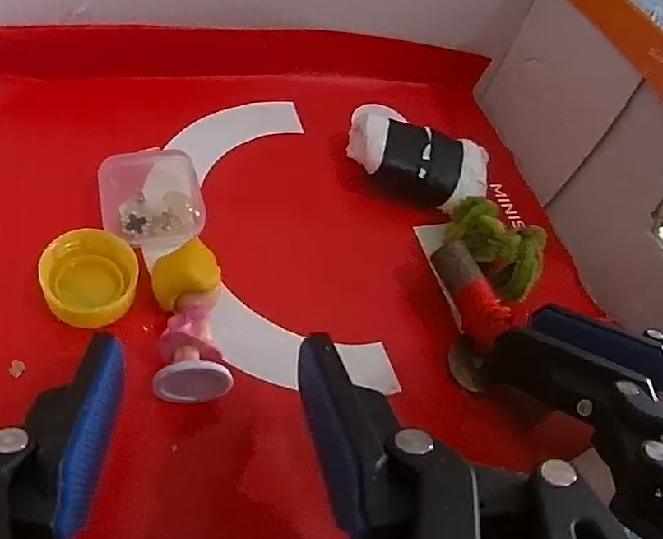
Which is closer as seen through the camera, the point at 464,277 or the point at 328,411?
the point at 328,411

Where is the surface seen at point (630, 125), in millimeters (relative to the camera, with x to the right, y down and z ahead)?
(143, -59, 198)

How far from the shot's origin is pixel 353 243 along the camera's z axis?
18.9 cm

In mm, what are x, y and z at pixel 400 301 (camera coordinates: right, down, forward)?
(25, 12, 182)

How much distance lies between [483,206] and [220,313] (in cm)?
10.6

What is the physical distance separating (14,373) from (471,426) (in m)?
0.145

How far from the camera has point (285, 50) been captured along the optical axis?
215 millimetres

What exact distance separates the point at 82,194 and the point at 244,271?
0.063 metres

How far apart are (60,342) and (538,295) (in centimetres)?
18.6

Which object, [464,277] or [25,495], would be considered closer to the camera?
[25,495]

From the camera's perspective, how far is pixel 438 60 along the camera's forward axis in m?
0.251

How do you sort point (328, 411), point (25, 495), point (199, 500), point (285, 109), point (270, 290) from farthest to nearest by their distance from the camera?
point (285, 109)
point (270, 290)
point (199, 500)
point (328, 411)
point (25, 495)

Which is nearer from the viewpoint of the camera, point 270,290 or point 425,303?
point 270,290

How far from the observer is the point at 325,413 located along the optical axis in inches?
3.76

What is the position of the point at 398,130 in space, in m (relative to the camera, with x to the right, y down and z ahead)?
(0.029, -0.057, 0.204)

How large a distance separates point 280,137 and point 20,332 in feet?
0.425

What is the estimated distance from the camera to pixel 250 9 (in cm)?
19.2

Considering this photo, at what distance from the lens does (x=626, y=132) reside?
201mm

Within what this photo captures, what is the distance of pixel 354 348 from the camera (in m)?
0.166

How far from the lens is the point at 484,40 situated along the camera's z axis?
0.812 feet

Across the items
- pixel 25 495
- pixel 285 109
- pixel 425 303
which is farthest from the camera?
pixel 285 109

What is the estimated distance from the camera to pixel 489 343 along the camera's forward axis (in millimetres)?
168

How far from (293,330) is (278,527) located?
0.063m
